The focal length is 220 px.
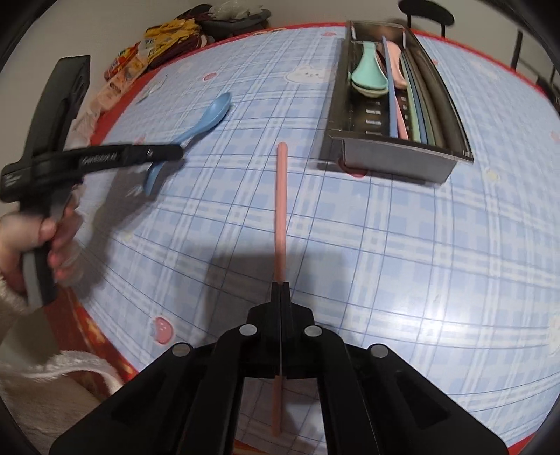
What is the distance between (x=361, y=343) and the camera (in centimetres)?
11.1

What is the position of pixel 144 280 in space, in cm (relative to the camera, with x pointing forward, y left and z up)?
(17.4, 12.9, -4.6)

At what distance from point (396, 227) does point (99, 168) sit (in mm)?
204

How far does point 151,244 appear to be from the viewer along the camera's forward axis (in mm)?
185

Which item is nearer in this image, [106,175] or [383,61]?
[383,61]

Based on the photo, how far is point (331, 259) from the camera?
0.442 ft

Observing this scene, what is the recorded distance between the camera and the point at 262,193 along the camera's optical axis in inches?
6.55

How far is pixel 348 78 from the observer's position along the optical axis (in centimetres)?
15.2

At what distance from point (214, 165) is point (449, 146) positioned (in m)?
0.20

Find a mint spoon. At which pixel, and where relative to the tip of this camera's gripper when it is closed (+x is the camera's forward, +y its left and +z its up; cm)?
(369, 72), offset (2.9, -9.1, 19.9)

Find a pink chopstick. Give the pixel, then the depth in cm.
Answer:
(281,196), 15.9 cm

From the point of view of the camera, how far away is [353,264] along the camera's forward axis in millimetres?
129

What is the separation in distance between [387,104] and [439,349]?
0.21 m

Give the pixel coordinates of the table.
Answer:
[385,245]

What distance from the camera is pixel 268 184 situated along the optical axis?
0.550ft

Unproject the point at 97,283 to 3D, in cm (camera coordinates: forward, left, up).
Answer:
(19.9, 23.4, -6.6)

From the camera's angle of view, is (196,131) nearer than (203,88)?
Yes

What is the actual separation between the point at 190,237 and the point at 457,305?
0.21 metres

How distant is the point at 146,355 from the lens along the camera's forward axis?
0.484 ft
